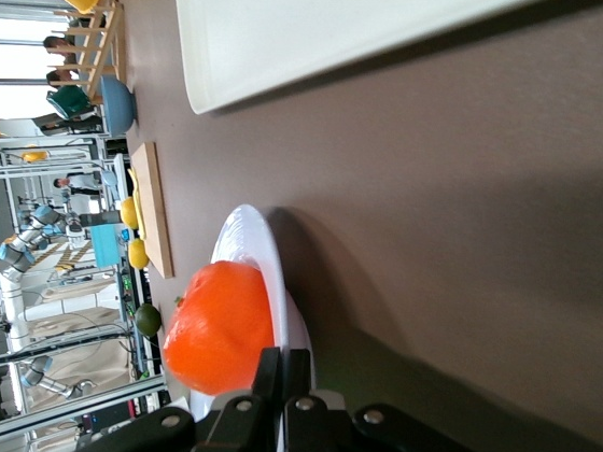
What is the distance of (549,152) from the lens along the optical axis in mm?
96

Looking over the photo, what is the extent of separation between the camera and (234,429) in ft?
0.352

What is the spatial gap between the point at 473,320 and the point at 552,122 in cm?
6.2

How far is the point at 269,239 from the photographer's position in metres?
0.194

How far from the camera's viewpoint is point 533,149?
0.327 feet

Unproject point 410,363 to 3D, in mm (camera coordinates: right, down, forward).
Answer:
(41, 52, 157)

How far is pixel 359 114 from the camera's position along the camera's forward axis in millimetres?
163

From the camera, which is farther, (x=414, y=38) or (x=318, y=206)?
(x=318, y=206)

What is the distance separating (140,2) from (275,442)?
69.9 cm

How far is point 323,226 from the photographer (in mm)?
204

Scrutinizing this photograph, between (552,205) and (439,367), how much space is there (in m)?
0.071

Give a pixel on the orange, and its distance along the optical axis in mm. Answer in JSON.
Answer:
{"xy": [216, 324], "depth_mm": 193}

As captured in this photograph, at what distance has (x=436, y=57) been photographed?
0.123 meters

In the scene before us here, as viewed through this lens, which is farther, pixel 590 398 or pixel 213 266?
pixel 213 266

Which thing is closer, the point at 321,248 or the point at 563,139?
the point at 563,139

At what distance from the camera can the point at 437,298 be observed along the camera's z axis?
139 mm

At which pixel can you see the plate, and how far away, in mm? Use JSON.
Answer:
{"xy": [261, 248], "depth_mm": 208}

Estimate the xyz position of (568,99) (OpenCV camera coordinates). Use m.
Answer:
(0.060, -0.028, 0.090)

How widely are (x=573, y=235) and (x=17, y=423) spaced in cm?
149.5
